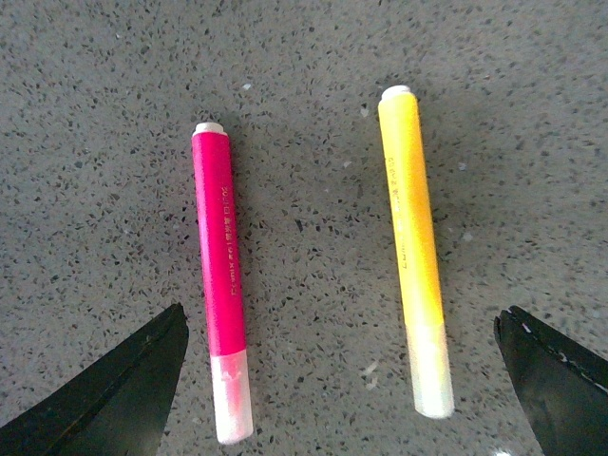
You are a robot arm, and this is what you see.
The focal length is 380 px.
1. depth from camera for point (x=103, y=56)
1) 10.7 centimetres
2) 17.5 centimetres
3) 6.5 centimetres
2)
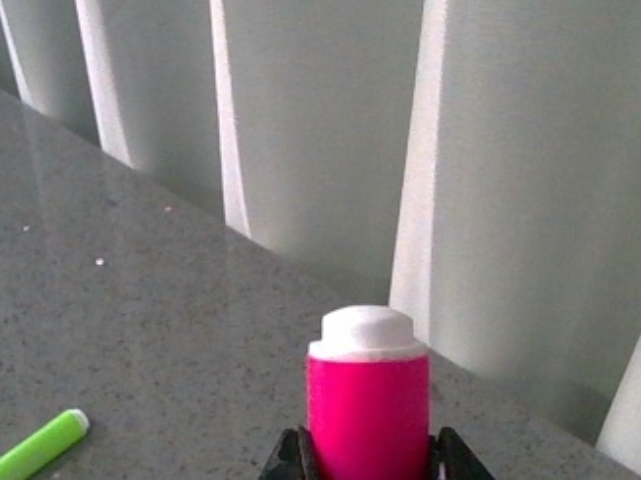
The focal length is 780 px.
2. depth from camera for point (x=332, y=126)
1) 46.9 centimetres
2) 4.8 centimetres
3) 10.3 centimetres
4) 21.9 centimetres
1)
